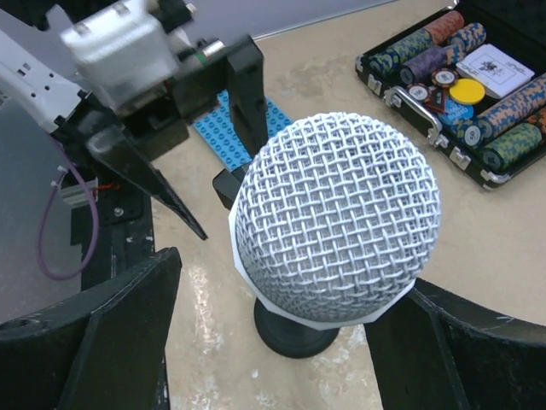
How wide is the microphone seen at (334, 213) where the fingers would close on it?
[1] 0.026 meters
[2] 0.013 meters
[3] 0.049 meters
3
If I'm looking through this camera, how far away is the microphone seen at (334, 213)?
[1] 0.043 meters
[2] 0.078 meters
2
